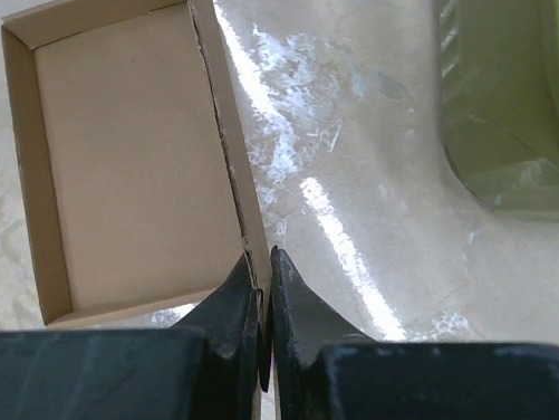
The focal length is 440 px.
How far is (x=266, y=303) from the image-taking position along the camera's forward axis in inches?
3.90

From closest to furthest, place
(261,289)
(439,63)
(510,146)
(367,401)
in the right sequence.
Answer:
(367,401), (261,289), (510,146), (439,63)

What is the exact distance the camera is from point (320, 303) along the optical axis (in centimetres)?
9.5

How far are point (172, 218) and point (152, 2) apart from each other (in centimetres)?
14.6

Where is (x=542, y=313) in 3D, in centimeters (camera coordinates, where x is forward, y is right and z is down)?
(29.8, 17.8, 7.0)

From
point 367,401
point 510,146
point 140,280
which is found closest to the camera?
point 367,401

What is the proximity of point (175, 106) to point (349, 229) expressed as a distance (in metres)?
0.143

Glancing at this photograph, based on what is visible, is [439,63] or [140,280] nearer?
[140,280]

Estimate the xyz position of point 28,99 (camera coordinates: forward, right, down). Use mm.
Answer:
(283, -166, -72)

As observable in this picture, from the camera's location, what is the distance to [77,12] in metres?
0.281

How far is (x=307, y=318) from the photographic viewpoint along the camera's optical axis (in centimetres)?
8.5

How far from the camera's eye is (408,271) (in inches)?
11.77

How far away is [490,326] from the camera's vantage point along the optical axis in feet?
0.976

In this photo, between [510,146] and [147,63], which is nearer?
[510,146]

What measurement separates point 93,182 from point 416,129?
0.222 metres

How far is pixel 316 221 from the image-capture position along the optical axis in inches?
11.82

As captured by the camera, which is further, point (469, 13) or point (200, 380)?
point (469, 13)

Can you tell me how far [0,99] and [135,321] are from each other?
0.602 feet

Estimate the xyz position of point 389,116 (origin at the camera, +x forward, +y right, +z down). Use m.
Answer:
(0.304, 0.076, -0.064)

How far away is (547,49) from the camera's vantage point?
0.143 meters

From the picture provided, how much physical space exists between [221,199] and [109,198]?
0.074 m

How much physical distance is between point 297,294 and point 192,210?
19.4 cm

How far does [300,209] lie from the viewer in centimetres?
30.1
